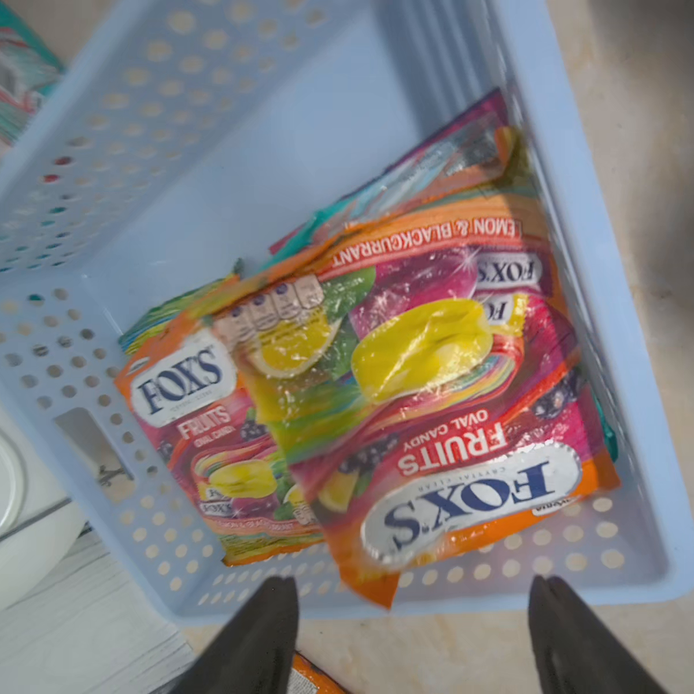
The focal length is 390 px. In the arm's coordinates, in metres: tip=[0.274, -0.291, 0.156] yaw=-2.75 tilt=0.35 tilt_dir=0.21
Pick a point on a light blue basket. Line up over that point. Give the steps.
Light blue basket: at (224, 111)
Spot straight below the gripper: (460, 427)
Gap right in the image ~ -0.129 m
Gap up in the image ~ 0.116 m
Image right, in the arm's axes = (cos(yaw), sin(yaw)) = (cos(-2.75), sin(-2.75)) = (-0.924, -0.382)
Image up, in the arm's axes = (-sin(yaw), cos(yaw)) = (0.382, -0.924)
Move = gap right * image right + gap up * image up = -0.129 * (-0.924, -0.382) + 0.116 * (0.382, -0.924) = (0.164, -0.058) m
Target = tip + move = (0.274, -0.291) + (0.164, -0.058) = (0.438, -0.349) m
Length of the move = sqrt(0.164**2 + (-0.058)**2) = 0.174 m
Lined up before moving (within 0.02 m)? 0.174 >= 0.02, so no
